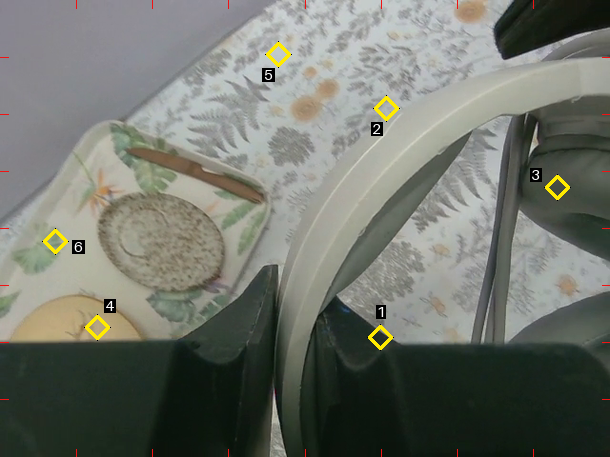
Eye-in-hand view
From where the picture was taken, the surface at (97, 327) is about 0.44 m away.
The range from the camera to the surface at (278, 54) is 0.54 m.
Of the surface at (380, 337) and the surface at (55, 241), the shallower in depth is the surface at (380, 337).
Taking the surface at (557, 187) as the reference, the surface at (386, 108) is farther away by 0.36 m.
